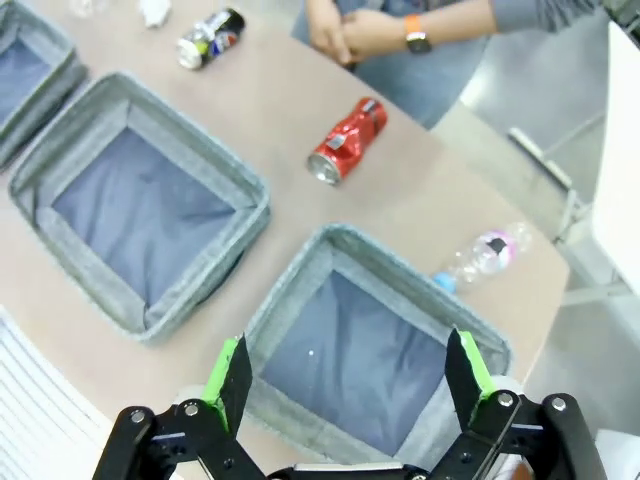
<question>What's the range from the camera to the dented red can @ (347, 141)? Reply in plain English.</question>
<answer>The depth at the dented red can @ (347, 141) is 0.454 m.</answer>
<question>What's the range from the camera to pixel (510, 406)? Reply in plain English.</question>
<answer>The depth at pixel (510, 406) is 0.086 m.</answer>
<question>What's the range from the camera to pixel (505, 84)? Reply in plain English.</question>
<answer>The depth at pixel (505, 84) is 1.588 m.</answer>
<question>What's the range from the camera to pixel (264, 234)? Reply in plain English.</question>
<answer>The depth at pixel (264, 234) is 0.452 m.</answer>
